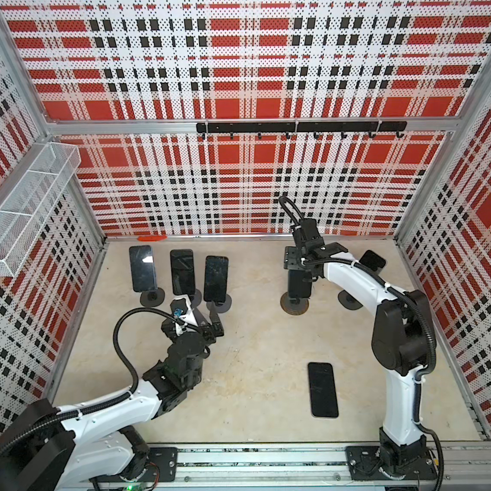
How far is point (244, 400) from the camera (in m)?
0.85
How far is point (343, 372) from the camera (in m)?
0.90
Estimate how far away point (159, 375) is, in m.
0.64
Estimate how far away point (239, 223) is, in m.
1.27
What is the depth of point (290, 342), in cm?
96.1
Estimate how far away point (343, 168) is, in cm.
105.3
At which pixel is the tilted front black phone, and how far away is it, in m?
(323, 398), 0.843 m
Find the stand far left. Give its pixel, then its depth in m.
(150, 298), 1.052 m
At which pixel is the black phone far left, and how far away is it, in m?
(138, 255), 0.992 m
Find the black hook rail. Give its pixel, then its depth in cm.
(371, 127), 89.4 cm
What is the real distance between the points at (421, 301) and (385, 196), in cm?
70.7
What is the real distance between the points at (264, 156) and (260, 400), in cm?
73.5
